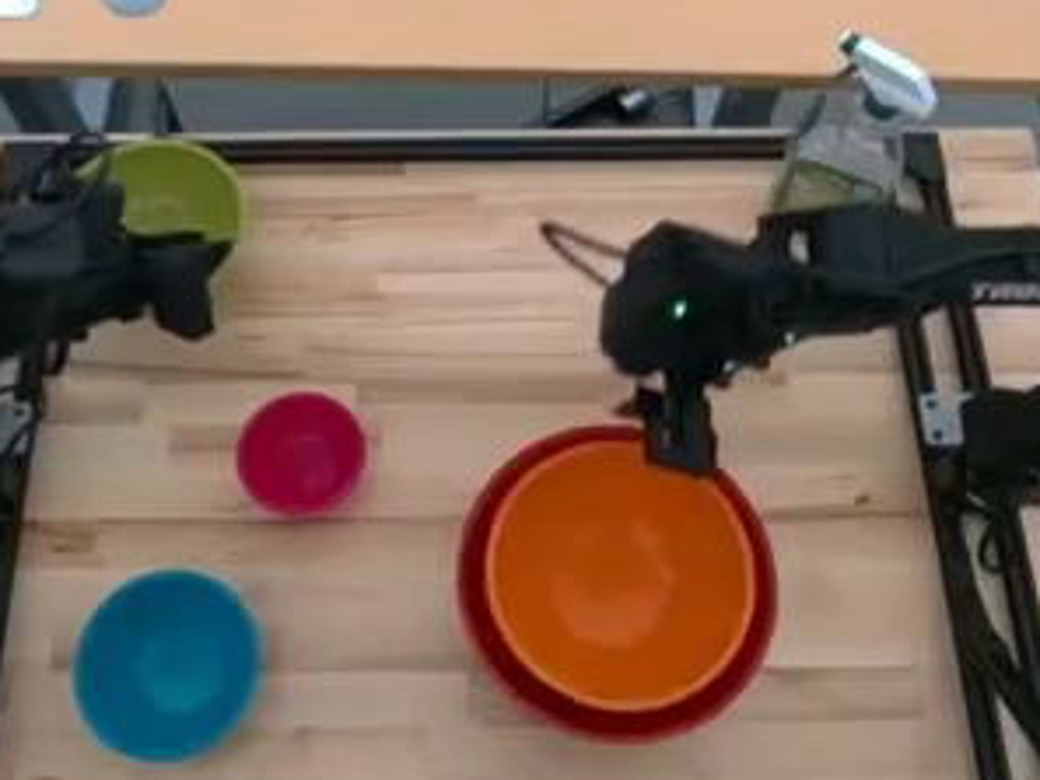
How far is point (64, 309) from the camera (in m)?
0.783
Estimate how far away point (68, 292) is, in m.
0.784
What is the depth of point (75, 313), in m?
0.790
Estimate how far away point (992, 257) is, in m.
0.659
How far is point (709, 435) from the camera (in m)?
0.787
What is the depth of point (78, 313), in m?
0.792
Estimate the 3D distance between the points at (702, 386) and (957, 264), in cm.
21.3
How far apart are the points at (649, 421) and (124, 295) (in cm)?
39.0
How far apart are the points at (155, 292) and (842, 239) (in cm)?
46.2
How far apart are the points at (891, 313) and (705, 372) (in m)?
0.148
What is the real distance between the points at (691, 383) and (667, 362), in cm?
4.8
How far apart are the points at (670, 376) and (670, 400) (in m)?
0.018
